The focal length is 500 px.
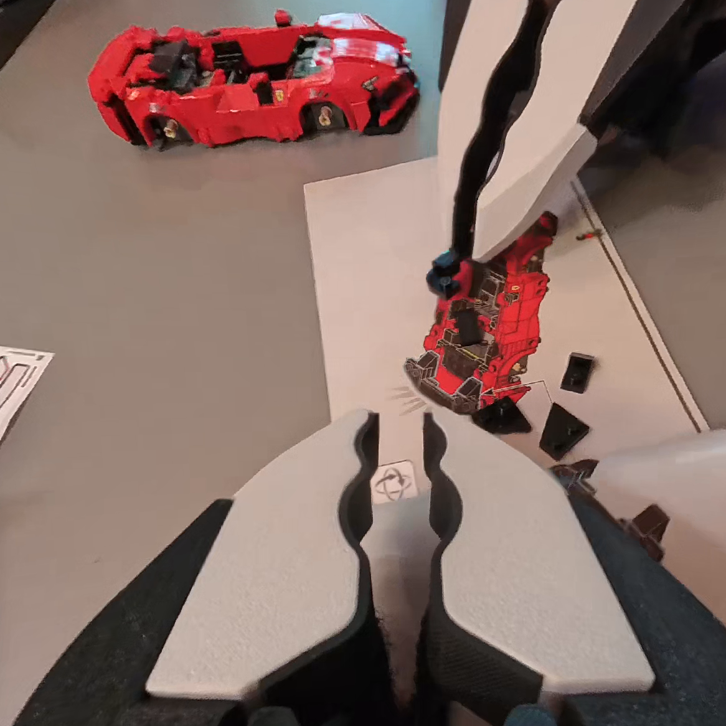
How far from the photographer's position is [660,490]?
128mm

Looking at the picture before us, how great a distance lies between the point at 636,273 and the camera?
0.203 m

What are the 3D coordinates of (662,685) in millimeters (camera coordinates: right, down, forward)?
(38, 41, 54)

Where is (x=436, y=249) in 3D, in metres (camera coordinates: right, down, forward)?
(0.034, -0.047, 0.232)

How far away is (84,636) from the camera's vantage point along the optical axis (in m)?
0.068

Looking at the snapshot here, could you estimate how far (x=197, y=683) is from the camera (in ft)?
0.196

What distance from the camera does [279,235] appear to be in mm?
260

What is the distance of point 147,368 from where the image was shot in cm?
22.7

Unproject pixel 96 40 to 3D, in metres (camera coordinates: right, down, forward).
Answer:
(-0.185, -0.220, 0.419)

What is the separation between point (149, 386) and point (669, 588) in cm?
20.5

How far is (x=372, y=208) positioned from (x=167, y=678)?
228 millimetres

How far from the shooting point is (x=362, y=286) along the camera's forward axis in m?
0.229

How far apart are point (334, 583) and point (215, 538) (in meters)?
0.024

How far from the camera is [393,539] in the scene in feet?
0.522

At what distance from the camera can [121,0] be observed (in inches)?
17.71
